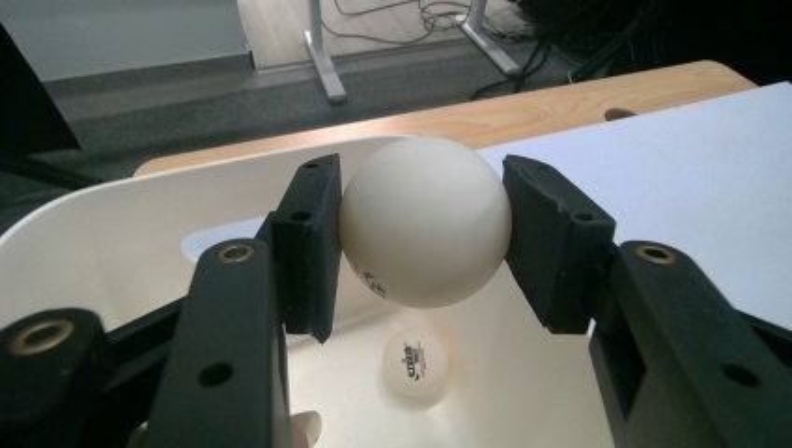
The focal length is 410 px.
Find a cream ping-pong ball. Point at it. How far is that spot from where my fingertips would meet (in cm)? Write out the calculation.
Where the fingertips would meet: pixel (413, 206), depth ≈ 10.8 cm
Cream ping-pong ball: pixel (424, 221), depth ≈ 9.9 cm
Ahead = object depth - fingertip depth = 9.9 - 10.8 = -0.9 cm
Right of the fingertips ≈ 0.2 cm
Down from the fingertips ≈ 0.4 cm
Distance = sqrt(ahead^2 + right^2 + down^2) = sqrt((-0.9)^2 + 0.2^2 + 0.4^2) = 1.0 cm
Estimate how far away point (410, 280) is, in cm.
10.0
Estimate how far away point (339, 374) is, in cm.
25.9
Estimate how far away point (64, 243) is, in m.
0.156
